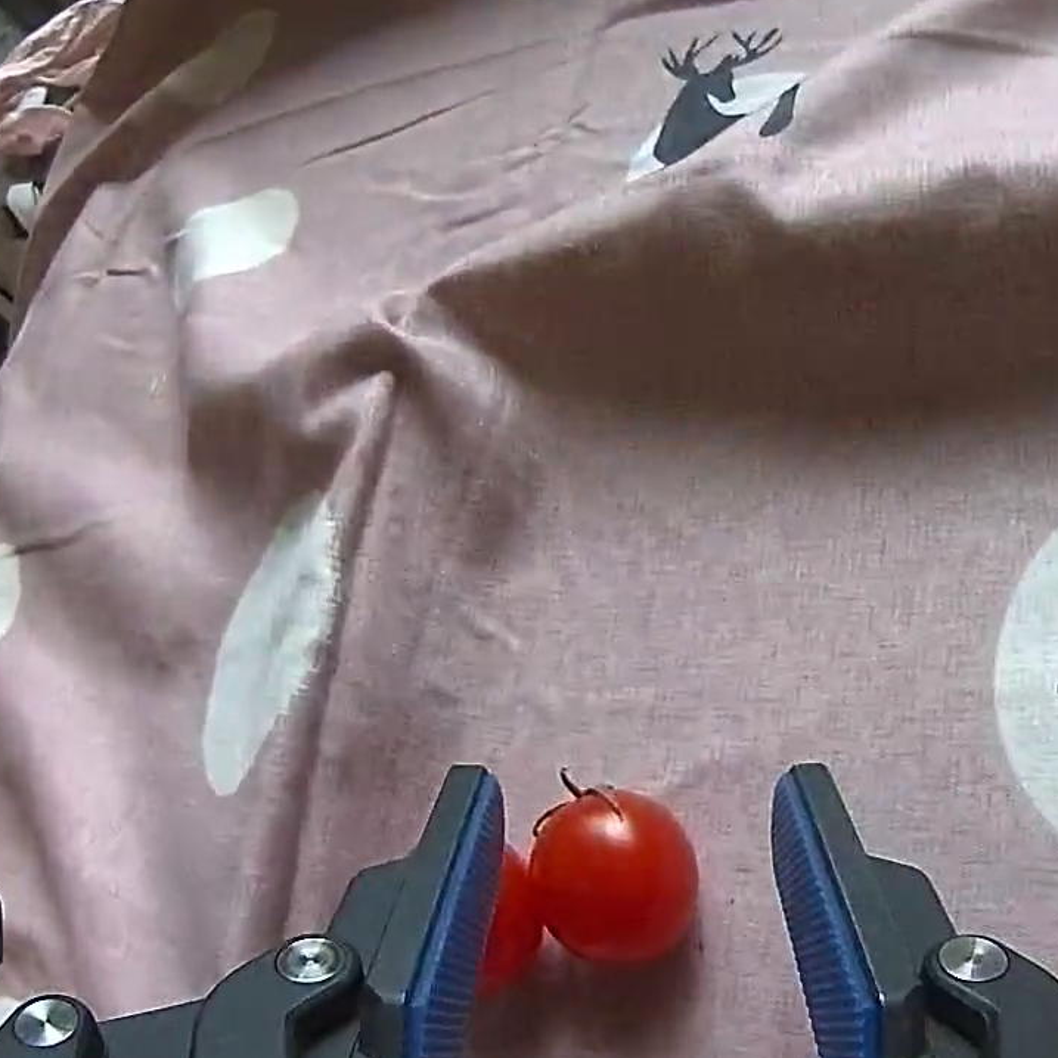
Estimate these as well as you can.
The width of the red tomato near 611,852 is 2.7cm.
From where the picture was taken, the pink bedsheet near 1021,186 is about 14.4cm away.
